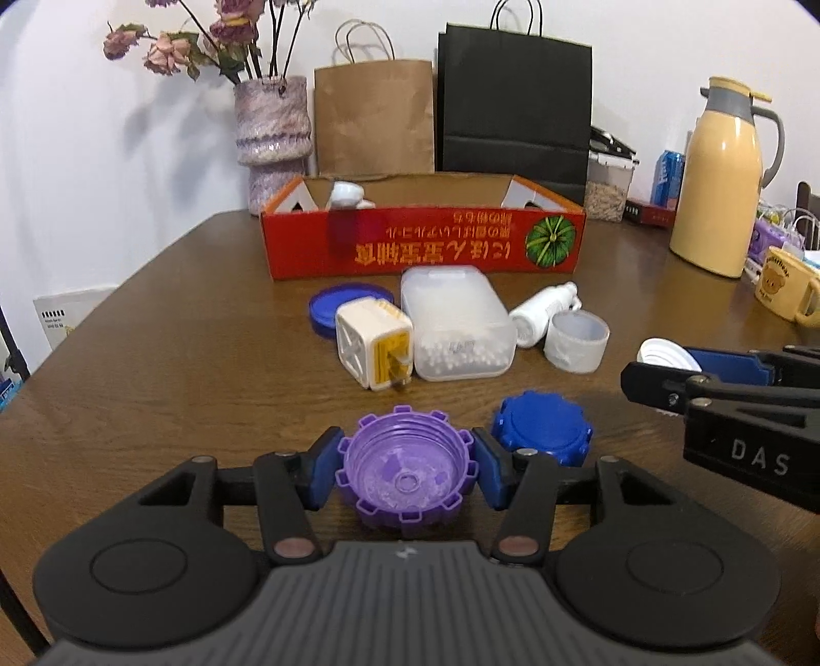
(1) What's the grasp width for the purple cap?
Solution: Somewhere near 48 millimetres.
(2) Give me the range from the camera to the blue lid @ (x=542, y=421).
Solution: About 186 millimetres.
